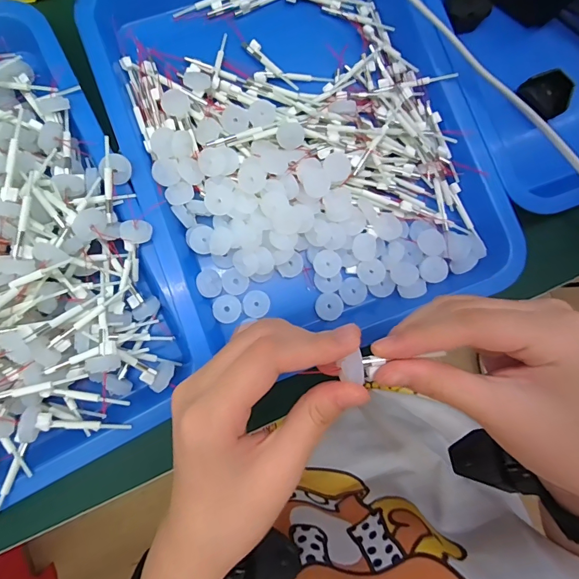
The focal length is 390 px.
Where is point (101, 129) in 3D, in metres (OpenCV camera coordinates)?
(-0.138, -0.118, 0.267)

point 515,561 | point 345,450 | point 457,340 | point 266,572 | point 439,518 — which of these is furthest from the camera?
point 345,450

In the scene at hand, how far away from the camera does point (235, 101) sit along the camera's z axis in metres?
0.30

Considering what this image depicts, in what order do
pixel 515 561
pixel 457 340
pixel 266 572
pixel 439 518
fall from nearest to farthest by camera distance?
pixel 457 340 → pixel 266 572 → pixel 515 561 → pixel 439 518

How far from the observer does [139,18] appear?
0.29 metres

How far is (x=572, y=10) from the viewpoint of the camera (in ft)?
1.11

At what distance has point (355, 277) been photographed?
311 mm

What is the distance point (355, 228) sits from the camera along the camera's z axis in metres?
0.30

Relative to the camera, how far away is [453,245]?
31.1 centimetres

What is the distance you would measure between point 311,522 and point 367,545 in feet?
0.15

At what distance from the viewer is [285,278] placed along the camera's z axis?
306 millimetres

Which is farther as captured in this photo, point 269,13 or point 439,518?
point 439,518

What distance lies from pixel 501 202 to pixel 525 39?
168 millimetres

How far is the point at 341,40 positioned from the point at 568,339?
0.911ft

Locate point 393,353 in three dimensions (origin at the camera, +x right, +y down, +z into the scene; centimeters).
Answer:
(4.7, 2.8, 18.7)

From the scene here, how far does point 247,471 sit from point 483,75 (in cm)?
31.1

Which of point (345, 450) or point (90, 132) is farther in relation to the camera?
point (345, 450)

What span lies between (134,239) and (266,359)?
0.476ft

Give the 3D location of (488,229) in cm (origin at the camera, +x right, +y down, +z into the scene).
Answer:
(15.5, -4.9, 31.2)

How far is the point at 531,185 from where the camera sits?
307 millimetres

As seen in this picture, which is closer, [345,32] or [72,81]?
[72,81]

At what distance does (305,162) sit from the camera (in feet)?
0.93

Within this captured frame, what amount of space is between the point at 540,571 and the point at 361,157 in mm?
295
